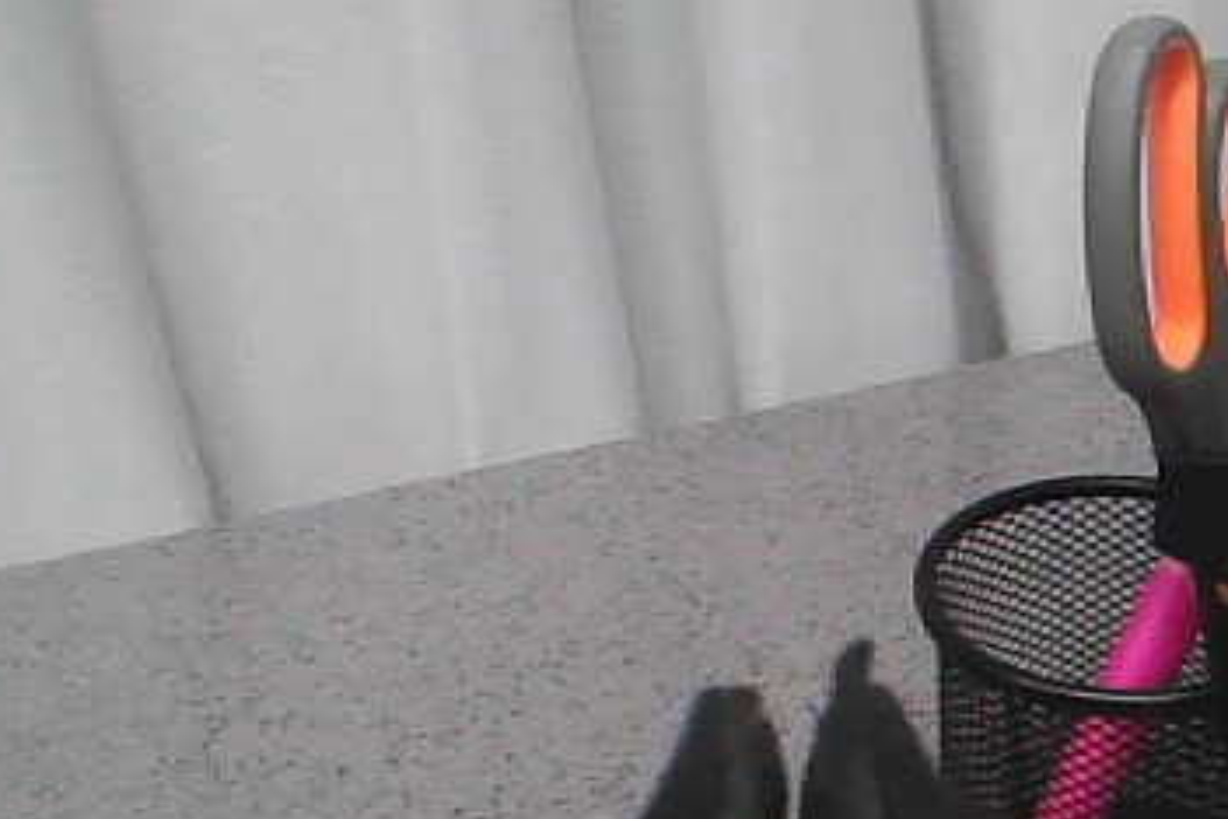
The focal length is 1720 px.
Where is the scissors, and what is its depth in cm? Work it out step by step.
Location: (1177, 250)
Opposite edges: (1186, 26), (1186, 453)
Apparent size = 453 - 26 = 427 px
Actual size ≈ 7.9 cm
Distance from the camera = focal length * actual size / apparent size = 1720 * 7.9 / 427 = 31.8 cm
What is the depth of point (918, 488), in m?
0.620
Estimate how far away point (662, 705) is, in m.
0.512
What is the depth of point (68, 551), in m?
0.610
